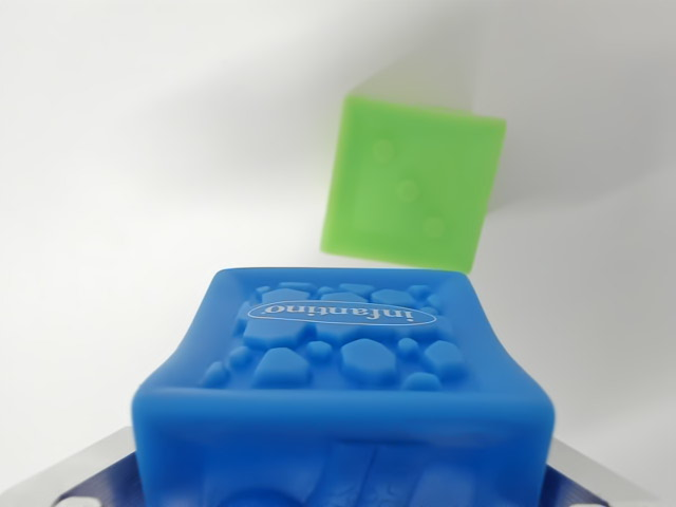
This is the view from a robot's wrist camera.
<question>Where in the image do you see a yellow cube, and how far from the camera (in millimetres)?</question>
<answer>This photo doesn't show any yellow cube.</answer>
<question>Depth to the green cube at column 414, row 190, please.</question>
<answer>It's 180 mm away.</answer>
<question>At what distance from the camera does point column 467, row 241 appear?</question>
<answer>Somewhere near 185 mm.</answer>
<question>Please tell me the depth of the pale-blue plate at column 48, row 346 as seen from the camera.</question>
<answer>I'd need a view that shows the pale-blue plate, and this one doesn't.</answer>
